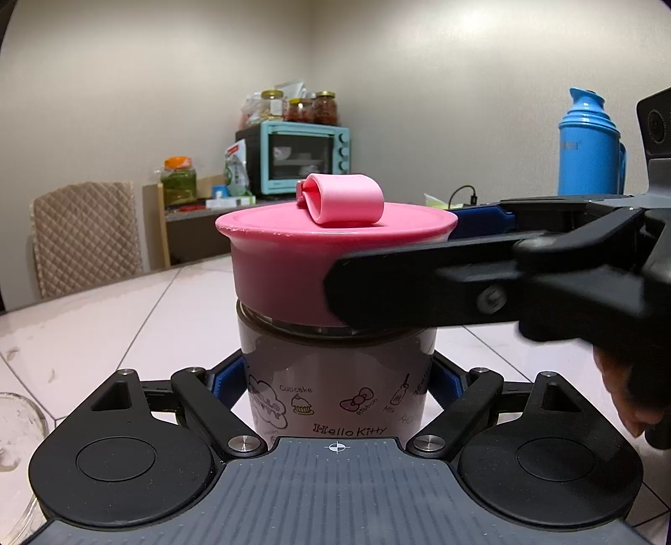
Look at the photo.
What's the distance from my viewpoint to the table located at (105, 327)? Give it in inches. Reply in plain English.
Measured from the camera, the table located at (105, 327) is 11.6 inches away.
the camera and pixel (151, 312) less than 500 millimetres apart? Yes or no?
yes
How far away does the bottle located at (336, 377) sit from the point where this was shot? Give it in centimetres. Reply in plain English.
From the viewpoint of this photo, the bottle located at (336, 377) is 9.5 centimetres away.
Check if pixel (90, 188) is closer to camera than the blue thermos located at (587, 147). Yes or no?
no
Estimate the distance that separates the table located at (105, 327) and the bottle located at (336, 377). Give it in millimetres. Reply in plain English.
The distance separating the table located at (105, 327) and the bottle located at (336, 377) is roughly 341 millimetres.
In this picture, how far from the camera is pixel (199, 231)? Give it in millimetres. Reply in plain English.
In this image, the depth of pixel (199, 231) is roughly 1148 millimetres.
